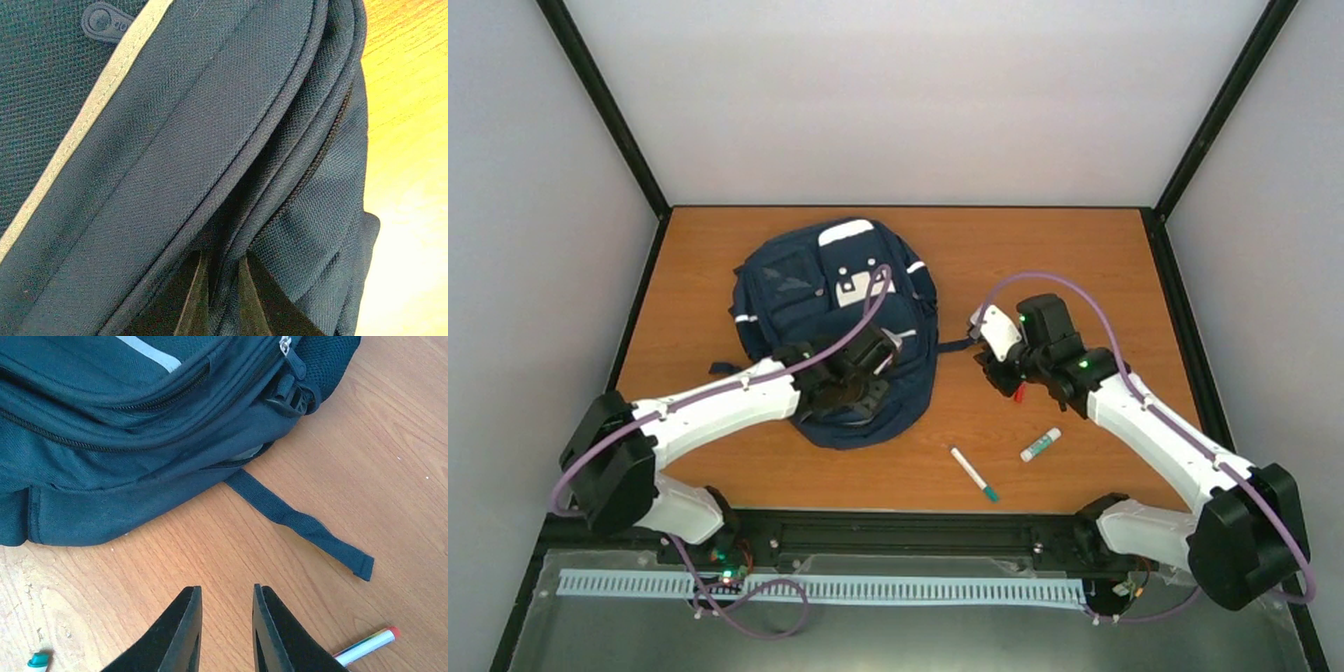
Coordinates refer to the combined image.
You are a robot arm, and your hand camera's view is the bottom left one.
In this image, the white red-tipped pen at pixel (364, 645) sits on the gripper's right.
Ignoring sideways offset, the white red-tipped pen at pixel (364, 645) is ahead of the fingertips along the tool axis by 8.1cm.
